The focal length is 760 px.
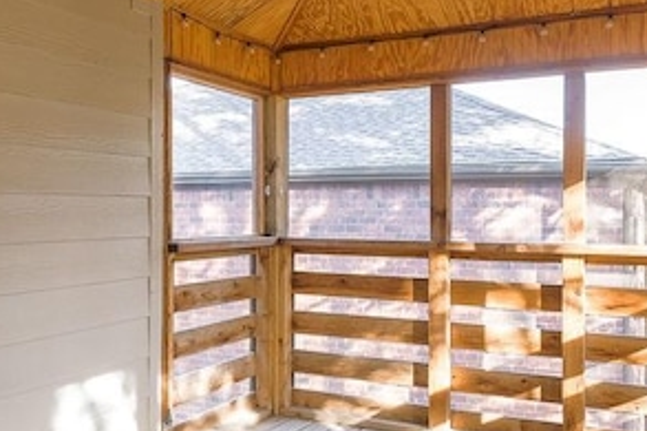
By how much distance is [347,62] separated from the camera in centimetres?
456

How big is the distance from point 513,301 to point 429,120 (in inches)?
44.6

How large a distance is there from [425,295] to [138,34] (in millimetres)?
2174

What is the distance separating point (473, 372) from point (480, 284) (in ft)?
1.66

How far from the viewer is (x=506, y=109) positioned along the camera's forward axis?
4273 millimetres

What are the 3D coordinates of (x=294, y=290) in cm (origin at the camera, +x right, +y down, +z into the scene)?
(-19, 47, 476)

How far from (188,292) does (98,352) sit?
0.83m

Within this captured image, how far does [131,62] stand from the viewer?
3.45 meters

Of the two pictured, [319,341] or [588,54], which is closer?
[588,54]

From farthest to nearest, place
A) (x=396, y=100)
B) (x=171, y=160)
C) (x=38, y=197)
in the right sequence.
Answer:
(x=396, y=100) > (x=171, y=160) > (x=38, y=197)

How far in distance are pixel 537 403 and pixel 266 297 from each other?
1.69 m

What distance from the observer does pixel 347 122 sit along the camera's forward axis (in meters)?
4.66

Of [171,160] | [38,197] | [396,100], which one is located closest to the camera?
[38,197]

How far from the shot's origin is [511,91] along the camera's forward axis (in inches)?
167

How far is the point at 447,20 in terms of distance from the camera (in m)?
4.27

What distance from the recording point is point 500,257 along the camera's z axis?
13.9ft

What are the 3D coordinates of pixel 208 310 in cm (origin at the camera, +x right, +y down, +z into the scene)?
(-66, 54, 429)

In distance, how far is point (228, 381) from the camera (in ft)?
14.5

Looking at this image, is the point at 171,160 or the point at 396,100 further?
the point at 396,100

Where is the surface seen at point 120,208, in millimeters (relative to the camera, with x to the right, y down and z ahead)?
(-930, -31, 3414)

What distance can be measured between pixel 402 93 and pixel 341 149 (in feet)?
1.65

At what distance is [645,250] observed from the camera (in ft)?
12.8
